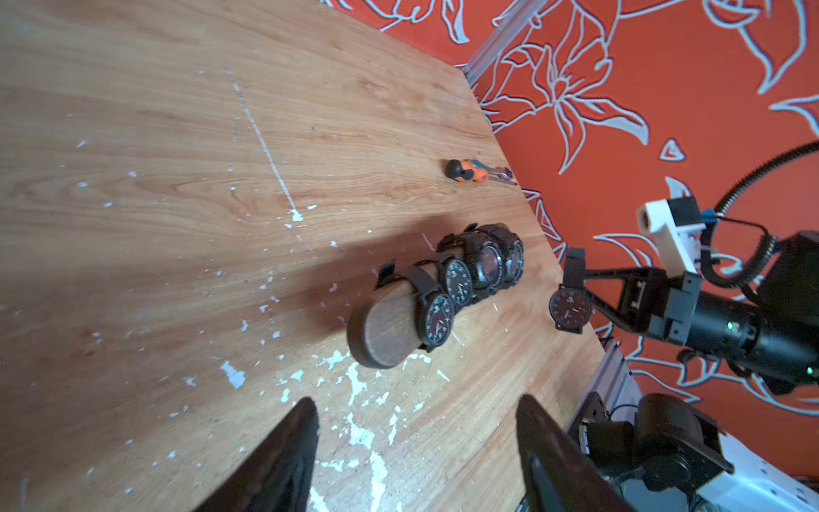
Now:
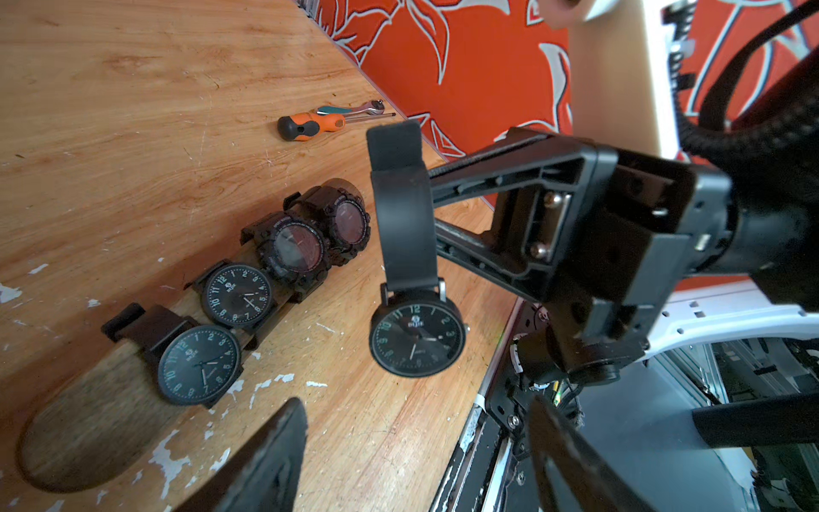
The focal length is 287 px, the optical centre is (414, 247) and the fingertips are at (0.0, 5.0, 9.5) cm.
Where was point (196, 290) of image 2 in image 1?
[437, 267]
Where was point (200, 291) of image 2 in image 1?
[441, 269]
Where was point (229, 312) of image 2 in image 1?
[451, 291]
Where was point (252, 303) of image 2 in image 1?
[461, 291]
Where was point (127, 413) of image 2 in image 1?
[401, 329]
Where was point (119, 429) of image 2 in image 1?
[397, 338]
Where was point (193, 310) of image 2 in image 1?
[436, 280]
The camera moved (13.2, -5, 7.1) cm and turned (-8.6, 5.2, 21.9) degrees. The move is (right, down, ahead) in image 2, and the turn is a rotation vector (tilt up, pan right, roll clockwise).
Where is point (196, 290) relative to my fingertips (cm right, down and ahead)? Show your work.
Match in image 1: (437, 267)
Lens distortion: small
With the camera's turn undone = (437, 267) rotated by (8.6, -5.2, -21.9) degrees = (409, 220)
Disparity in x = 409 - 196 = 213 px
Pixels from centre = 409 - 414 = -5 px
Depth = (focal length * move right - pixels from centre * move ahead) / disparity = (287 * 13.2 - (-5) * 7.1) / 213 = (3788.4 - (-35.5)) / 213 = 3823.9 / 213 = 18.0 cm
Right of the camera ~ -13.7 cm
Down from the camera ~ 2.5 cm
Offset = (right, down, depth) - fingertips = (-13.7, 2.5, 18.0) - (0.0, 5.0, 9.5) = (-13.7, -2.5, 8.5) cm
Between the fingers? no
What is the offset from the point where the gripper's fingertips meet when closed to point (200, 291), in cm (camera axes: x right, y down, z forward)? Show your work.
Match in image 1: (441, 269)
Lens distortion: small
With the camera's turn undone = (441, 269) rotated by (8.6, -5.2, -21.9) degrees = (414, 220)
Disparity in x = 414 - 200 = 214 px
Pixels from centre = 414 - 414 = 0 px
Depth = (focal length * move right - pixels from centre * move ahead) / disparity = (287 * 13.2 - 0 * 7.1) / 214 = (3788.4 - 0) / 214 = 3788.4 / 214 = 17.7 cm
Right of the camera ~ -13.2 cm
Down from the camera ~ 2.5 cm
Offset = (right, down, depth) - fingertips = (-13.2, 2.5, 17.7) - (0.0, 5.0, 9.5) = (-13.2, -2.5, 8.2) cm
Between the fingers? no
